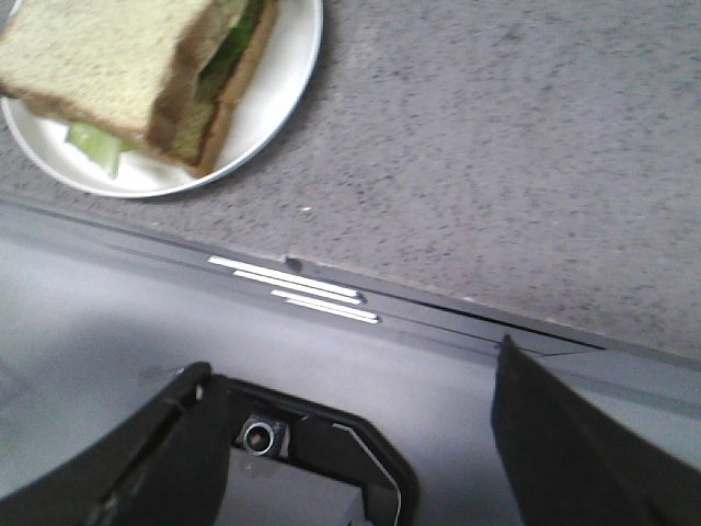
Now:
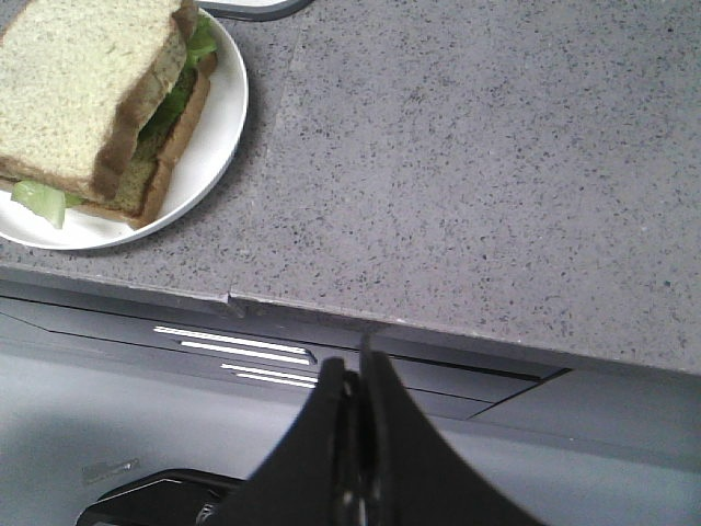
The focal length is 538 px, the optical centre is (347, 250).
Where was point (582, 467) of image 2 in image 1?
[622, 415]
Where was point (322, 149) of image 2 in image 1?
[398, 95]
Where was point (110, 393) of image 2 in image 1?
[163, 302]
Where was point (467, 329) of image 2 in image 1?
[542, 314]
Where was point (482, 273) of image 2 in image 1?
[567, 253]
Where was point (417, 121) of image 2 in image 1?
[512, 66]
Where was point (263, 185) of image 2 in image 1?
[329, 135]
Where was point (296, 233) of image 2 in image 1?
[361, 193]
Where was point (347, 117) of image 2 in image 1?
[430, 58]
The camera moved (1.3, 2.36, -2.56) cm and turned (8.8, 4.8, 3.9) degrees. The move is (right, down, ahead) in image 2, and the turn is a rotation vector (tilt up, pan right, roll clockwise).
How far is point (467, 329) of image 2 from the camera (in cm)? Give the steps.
Match in image 1: (542, 314)
Lens distortion: small
Without the rotation = (542, 314) rotated by (-8.8, -4.8, -3.9) degrees = (504, 385)
Disparity in y = 385 - 329 = 56 px
Pixels from centre = 385 - 250 = 135 px
Depth = (focal length * move down - pixels from centre * move ahead) / disparity = (538 * 2.36 - 135 * (-2.56)) / 56 = (1269.68 - (-345.6)) / 56 = 1615.28 / 56 = 28.8 cm
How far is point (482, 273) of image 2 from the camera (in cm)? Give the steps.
Match in image 1: (567, 253)
Lens distortion: small
Without the rotation = (567, 253) rotated by (-8.8, -4.8, -3.9) degrees = (520, 322)
Disparity in y = 322 - 273 = 49 px
Pixels from centre = 322 - 250 = 72 px
Depth = (focal length * move down - pixels from centre * move ahead) / disparity = (538 * 2.36 - 72 * (-2.56)) / 49 = (1269.68 - (-184.32)) / 49 = 1454 / 49 = 29.7 cm
